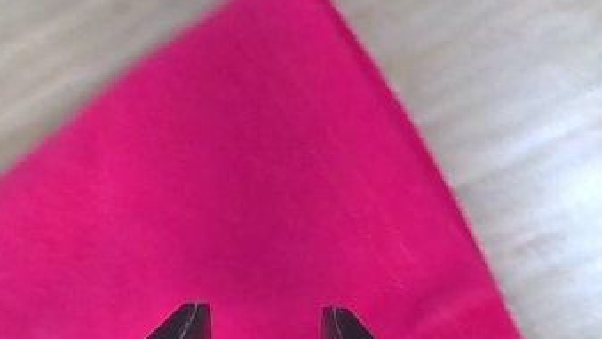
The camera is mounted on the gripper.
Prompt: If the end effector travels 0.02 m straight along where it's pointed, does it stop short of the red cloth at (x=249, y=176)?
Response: Yes.

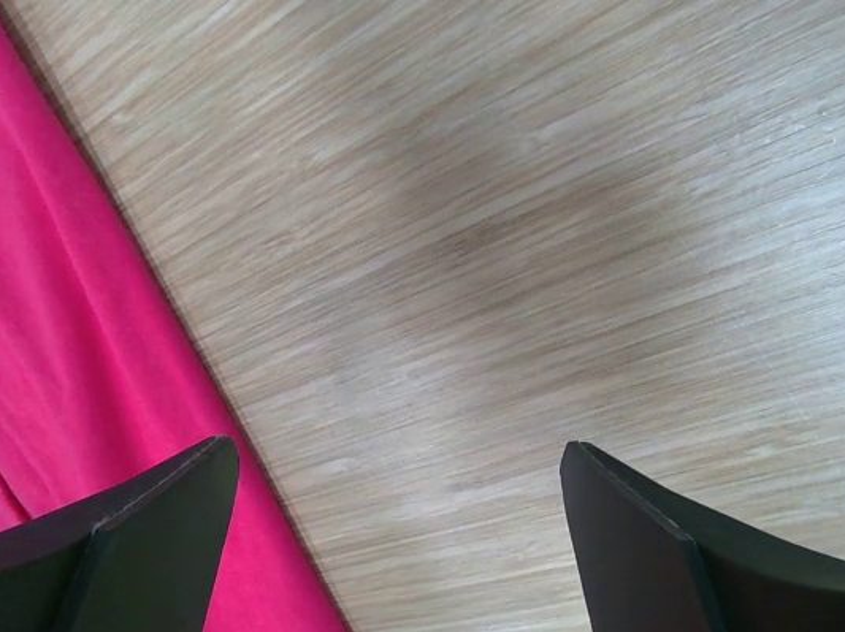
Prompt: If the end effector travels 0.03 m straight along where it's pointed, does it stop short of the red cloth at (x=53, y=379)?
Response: Yes.

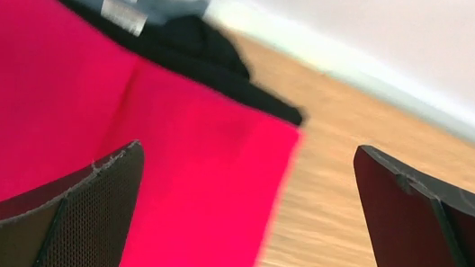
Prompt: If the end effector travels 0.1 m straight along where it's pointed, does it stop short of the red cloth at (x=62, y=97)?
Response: No.

